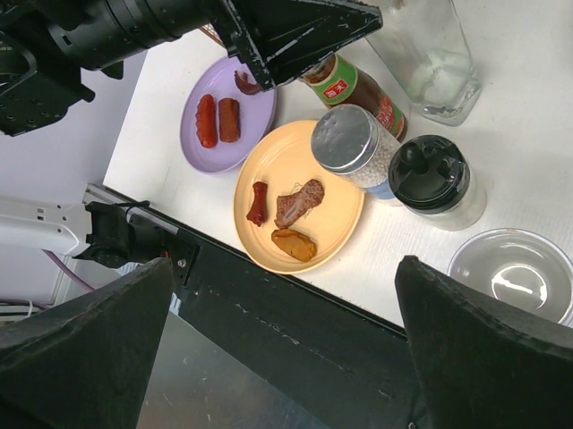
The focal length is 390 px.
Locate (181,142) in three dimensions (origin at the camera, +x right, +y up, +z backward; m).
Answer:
(-0.176, 0.120, -0.645)

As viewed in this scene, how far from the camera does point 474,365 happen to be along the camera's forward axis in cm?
8.8

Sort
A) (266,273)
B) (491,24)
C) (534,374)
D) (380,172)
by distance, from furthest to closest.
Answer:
(266,273), (491,24), (380,172), (534,374)

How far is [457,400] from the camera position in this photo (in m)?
0.096

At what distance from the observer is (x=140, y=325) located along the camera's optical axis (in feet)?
0.377

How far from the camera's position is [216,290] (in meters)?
0.575

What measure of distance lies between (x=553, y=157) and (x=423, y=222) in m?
0.131

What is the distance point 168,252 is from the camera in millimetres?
647

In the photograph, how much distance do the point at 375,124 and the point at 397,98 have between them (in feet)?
0.561

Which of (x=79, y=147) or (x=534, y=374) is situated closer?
(x=534, y=374)

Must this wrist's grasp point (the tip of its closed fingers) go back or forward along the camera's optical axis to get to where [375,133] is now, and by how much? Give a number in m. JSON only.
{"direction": "forward", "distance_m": 0.158}

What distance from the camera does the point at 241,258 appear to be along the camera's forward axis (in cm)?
56.4

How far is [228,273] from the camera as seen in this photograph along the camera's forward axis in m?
0.565

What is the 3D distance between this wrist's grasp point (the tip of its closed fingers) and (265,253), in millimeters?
370

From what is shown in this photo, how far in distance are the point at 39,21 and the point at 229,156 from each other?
36.3 cm

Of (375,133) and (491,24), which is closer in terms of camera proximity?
(375,133)

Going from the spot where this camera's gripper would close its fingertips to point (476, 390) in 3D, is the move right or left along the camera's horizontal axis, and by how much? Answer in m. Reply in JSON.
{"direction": "right", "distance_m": 0.044}

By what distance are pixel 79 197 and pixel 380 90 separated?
741 mm

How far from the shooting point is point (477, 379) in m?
0.086

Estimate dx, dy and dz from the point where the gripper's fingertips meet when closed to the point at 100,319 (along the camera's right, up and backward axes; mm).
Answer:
(-43, -6, 58)

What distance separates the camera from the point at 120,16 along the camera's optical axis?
239 millimetres

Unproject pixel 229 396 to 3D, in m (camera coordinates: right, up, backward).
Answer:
(-0.078, -0.250, -0.525)

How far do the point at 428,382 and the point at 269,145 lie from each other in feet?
1.482

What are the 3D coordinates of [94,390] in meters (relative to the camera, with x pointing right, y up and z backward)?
(-0.044, -0.041, -0.088)

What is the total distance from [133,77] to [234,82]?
0.331 m

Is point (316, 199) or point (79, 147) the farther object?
point (79, 147)

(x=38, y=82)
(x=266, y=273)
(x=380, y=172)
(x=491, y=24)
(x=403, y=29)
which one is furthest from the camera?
(x=266, y=273)
